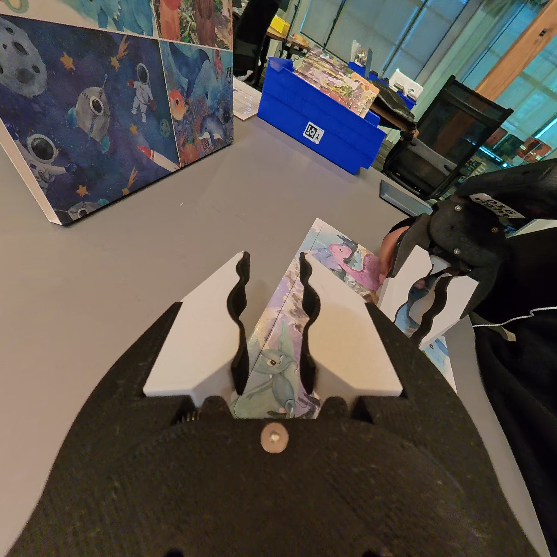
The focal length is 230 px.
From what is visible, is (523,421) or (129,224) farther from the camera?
(523,421)

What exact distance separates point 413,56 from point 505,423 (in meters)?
7.23

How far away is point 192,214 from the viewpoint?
0.803 ft

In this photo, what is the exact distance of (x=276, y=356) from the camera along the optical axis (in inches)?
7.20

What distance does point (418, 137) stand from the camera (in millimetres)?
1791

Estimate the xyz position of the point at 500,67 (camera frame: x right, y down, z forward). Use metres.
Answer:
(1.869, -1.776, 1.964)

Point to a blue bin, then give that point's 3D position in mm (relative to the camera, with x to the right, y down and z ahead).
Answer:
(316, 120), at (83, -342, 507)

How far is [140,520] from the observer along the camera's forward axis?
4.0cm

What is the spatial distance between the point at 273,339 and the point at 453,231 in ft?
0.65

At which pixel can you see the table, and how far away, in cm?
[211, 226], 24.6 cm

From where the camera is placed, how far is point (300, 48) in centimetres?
366.3

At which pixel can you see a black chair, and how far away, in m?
(446, 141), 1.698 m

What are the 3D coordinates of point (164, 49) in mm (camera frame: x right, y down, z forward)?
(-106, -212, 216)

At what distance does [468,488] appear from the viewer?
0.05 meters

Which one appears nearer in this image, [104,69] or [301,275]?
[301,275]

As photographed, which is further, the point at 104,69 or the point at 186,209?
the point at 186,209

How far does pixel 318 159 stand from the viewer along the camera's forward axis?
52.7 cm

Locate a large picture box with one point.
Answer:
(105, 120)

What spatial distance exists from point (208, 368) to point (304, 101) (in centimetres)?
58.2

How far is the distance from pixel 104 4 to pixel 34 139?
109mm

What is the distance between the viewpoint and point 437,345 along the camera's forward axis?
280 mm
